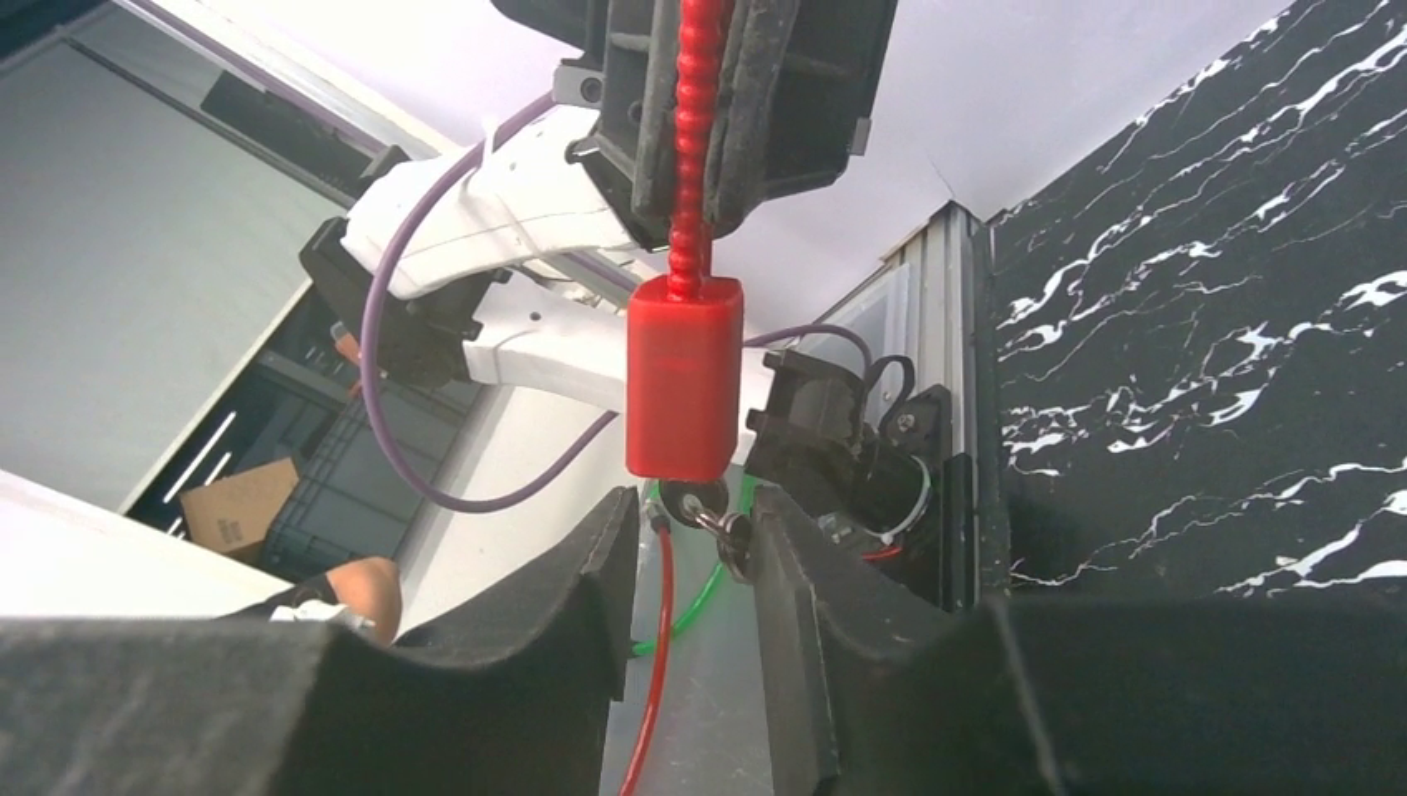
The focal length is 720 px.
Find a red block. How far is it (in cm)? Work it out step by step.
Pixel: (681, 332)
Edges: (681, 479), (685, 302)
Apparent size = sqrt((685 - 681)^2 + (479 - 302)^2) = 177 px
True size: about 3.0 cm
Depth = focal length * true size / apparent size = 720 * 3.0 / 177 = 12.2 cm
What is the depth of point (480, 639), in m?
0.069
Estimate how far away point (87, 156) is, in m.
2.461
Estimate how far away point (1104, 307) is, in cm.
45.9
